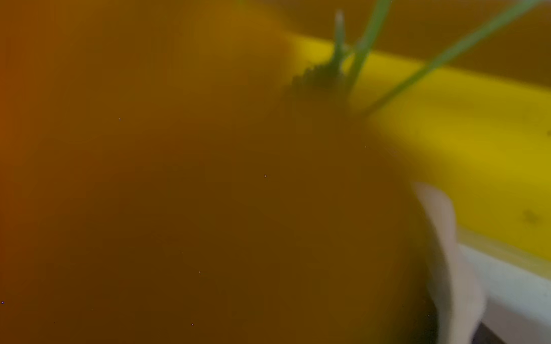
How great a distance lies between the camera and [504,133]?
0.167m

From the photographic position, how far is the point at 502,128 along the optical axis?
6.68 inches

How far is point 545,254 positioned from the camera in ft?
0.438

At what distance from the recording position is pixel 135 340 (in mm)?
58

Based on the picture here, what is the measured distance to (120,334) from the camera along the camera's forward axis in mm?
58

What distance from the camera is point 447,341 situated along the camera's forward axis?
0.071 meters
